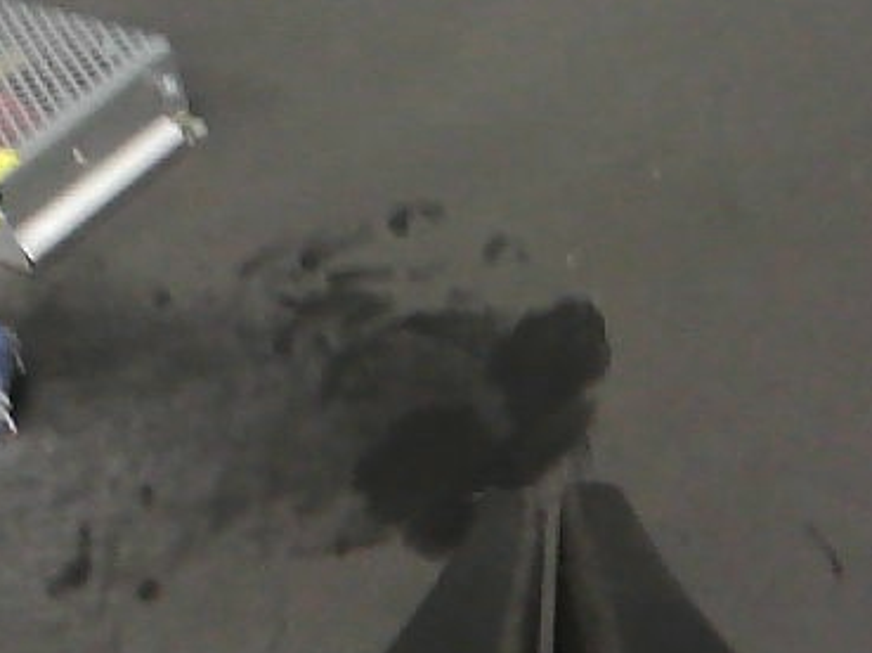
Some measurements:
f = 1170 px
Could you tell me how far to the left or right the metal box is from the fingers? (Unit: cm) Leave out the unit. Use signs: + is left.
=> +19.6
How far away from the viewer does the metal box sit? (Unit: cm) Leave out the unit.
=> 43.1
